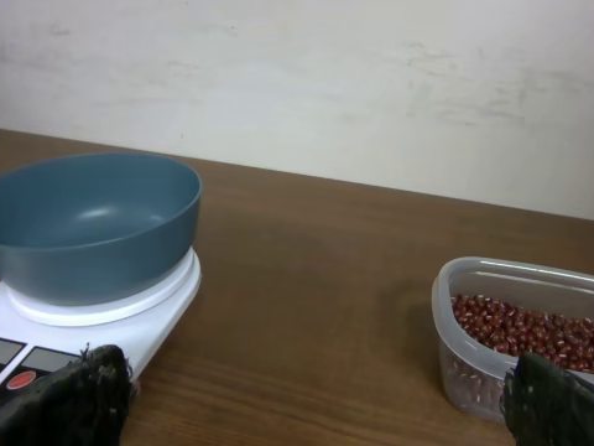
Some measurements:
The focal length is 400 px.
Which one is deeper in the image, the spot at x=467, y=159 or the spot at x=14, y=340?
the spot at x=467, y=159
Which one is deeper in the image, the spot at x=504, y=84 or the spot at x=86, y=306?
the spot at x=504, y=84
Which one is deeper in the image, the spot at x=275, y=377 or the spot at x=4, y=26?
the spot at x=4, y=26
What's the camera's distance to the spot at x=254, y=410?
27.6 centimeters
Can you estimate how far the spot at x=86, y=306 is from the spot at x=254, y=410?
14.3 centimeters
